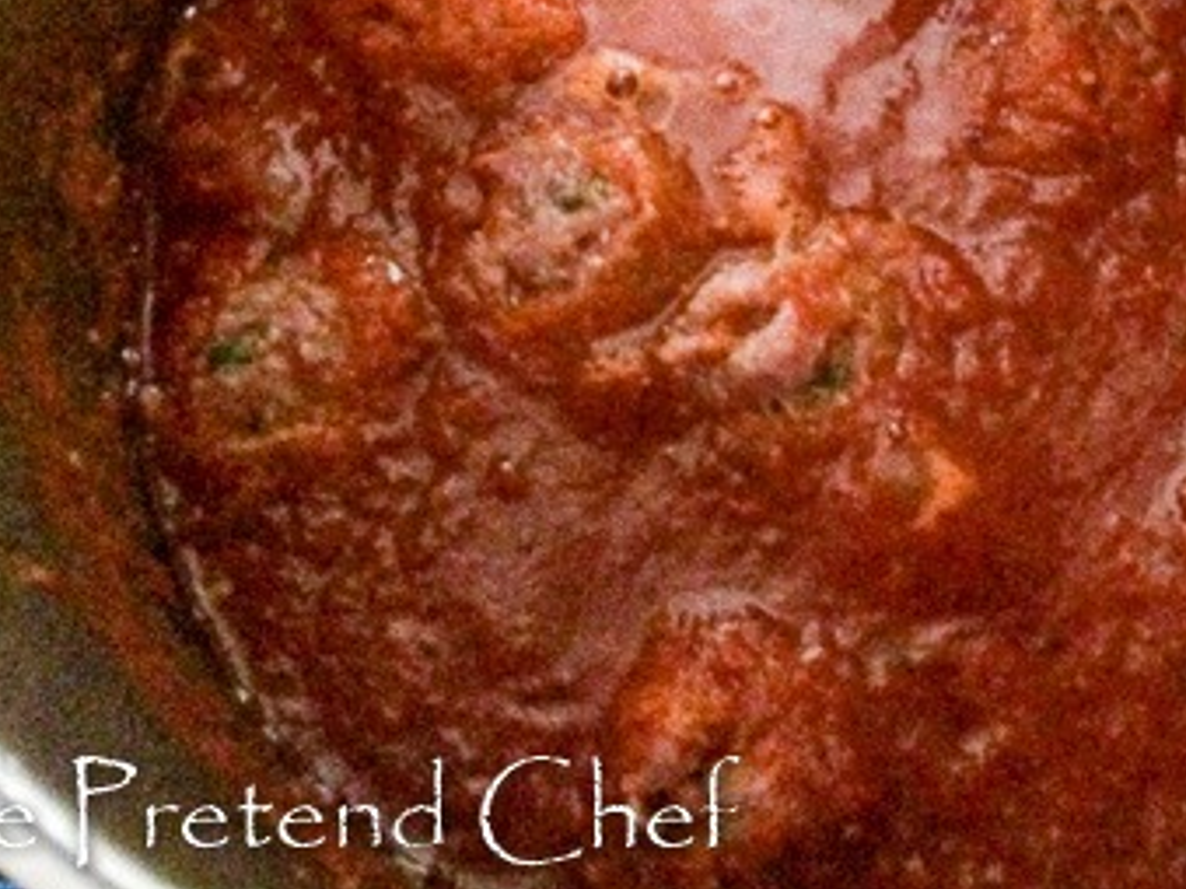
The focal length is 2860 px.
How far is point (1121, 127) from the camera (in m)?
0.36
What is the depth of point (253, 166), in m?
0.37
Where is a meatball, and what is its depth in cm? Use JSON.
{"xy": [816, 313], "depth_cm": 34.8}
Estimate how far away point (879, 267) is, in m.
0.35
